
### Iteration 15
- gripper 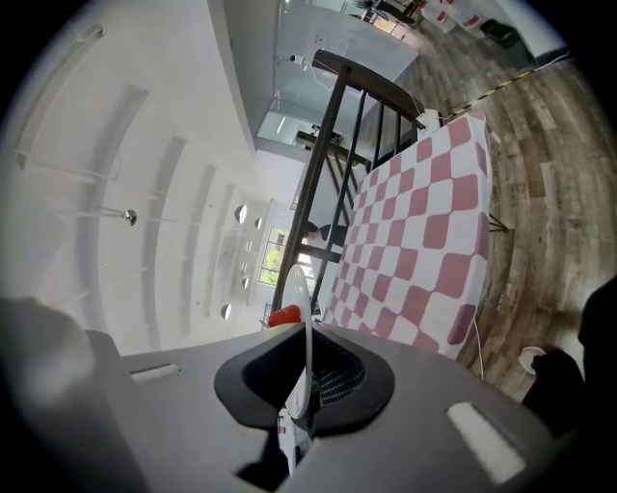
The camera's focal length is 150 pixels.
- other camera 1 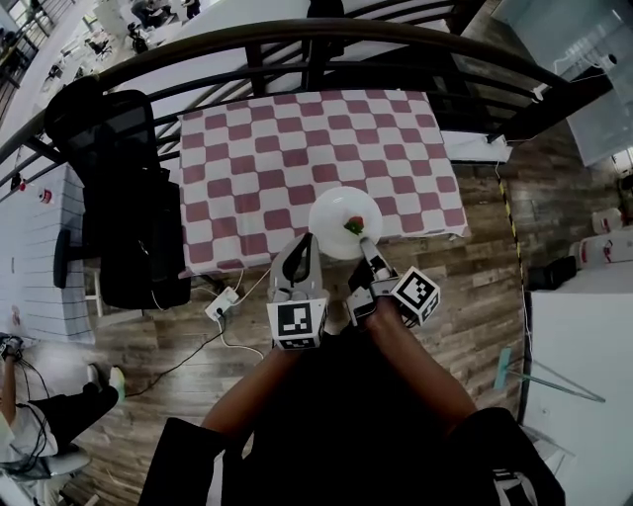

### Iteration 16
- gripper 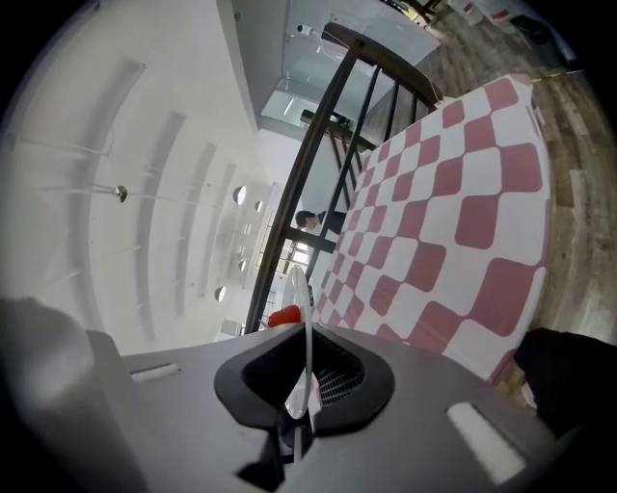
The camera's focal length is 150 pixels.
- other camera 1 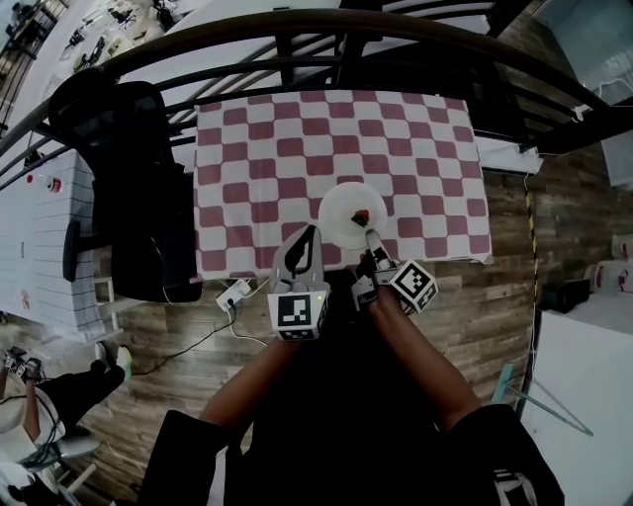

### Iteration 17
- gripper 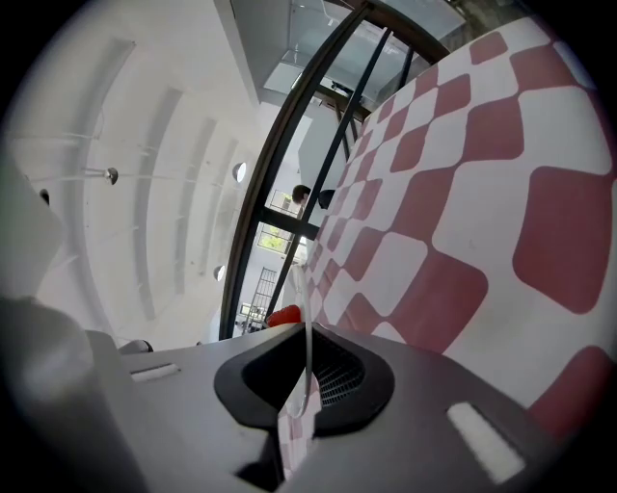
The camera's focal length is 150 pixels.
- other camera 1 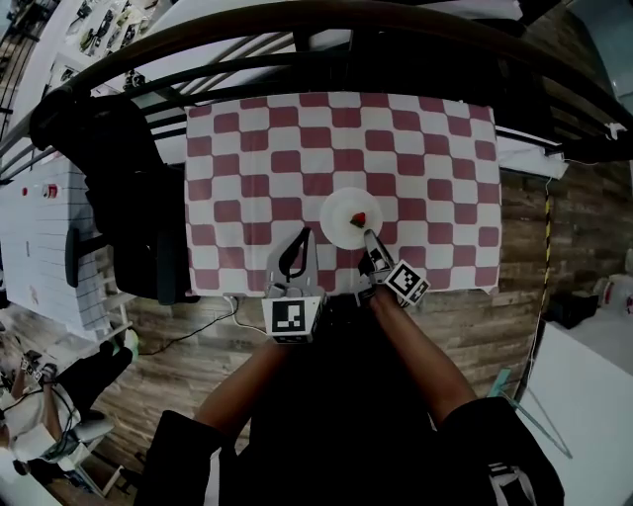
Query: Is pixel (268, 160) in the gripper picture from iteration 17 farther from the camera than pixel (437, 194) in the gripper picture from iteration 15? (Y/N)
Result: Y.
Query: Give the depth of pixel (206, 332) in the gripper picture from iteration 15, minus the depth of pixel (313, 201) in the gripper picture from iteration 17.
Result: 3.489 m.
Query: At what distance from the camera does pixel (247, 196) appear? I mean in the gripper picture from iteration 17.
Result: 0.481 m.
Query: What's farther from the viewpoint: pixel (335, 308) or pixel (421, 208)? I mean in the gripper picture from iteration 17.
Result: Pixel (335, 308).
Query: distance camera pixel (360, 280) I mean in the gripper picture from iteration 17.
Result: 0.204 m.
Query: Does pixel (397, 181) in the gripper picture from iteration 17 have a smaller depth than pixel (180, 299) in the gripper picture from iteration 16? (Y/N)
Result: Y.
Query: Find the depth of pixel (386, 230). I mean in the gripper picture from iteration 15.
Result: 0.458 m.
